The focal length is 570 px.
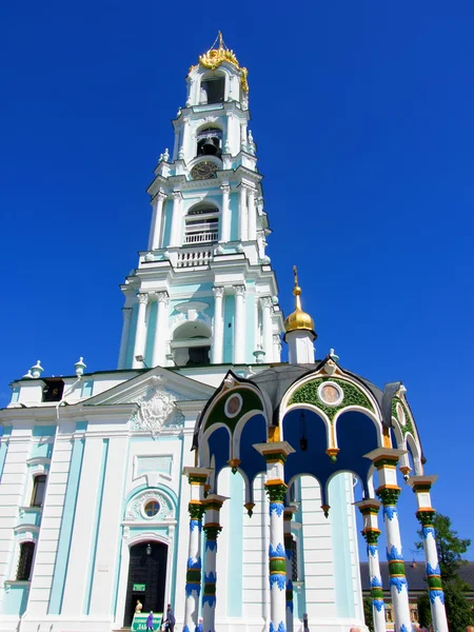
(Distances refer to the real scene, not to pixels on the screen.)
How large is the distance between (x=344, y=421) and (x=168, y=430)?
9856 mm

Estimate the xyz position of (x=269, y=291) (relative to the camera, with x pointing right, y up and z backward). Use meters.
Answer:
(1.57, 1.21, -27.86)

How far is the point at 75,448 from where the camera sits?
72.5ft

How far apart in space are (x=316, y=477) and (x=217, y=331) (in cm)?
1171

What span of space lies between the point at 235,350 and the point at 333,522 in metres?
8.11

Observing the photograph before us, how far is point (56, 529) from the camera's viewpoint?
67.7ft

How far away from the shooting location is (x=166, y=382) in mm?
22281

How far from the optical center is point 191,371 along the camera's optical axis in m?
22.6

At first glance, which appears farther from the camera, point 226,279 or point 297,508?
point 226,279

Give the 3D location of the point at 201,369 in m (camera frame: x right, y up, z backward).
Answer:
(-1.39, -2.10, -22.50)

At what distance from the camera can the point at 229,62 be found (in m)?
36.4

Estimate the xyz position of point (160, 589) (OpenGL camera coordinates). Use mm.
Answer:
(-2573, -9209, -19234)

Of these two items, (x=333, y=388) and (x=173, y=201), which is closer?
(x=333, y=388)

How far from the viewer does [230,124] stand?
107 ft

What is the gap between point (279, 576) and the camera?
10.0 metres

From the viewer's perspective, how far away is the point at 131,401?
22375 millimetres

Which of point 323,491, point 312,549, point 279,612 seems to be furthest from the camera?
point 312,549

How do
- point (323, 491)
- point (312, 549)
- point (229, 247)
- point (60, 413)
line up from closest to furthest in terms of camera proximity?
point (323, 491) → point (312, 549) → point (60, 413) → point (229, 247)

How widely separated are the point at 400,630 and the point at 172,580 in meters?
11.3

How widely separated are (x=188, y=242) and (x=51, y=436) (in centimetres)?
1187

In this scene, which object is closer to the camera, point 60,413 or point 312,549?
point 312,549

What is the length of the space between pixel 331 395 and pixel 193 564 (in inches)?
186

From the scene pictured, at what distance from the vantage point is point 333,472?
14195 millimetres
